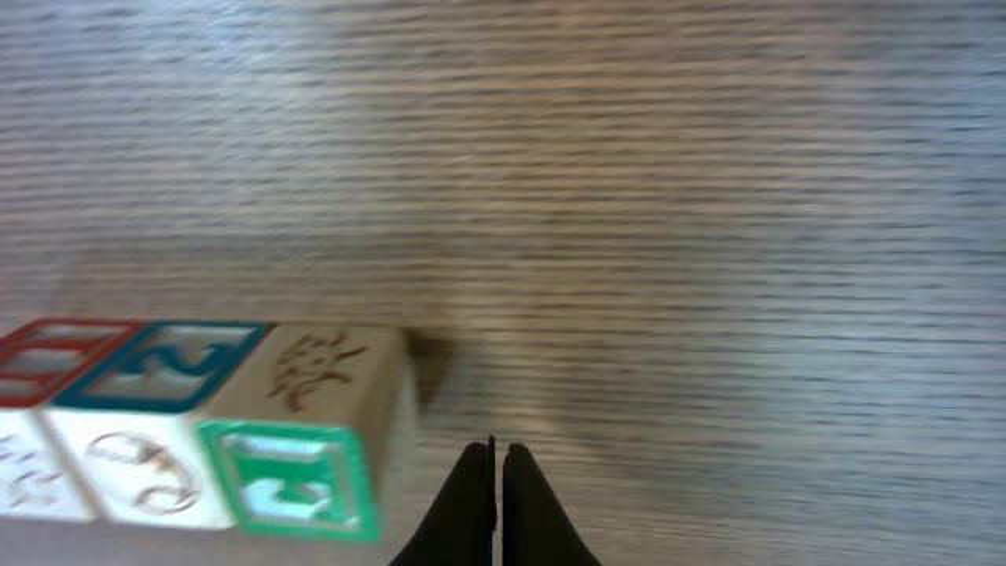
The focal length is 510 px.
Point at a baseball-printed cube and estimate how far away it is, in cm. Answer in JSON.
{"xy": [120, 414], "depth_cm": 8.1}
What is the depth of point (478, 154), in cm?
8.9
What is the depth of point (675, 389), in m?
0.108
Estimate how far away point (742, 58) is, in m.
0.078
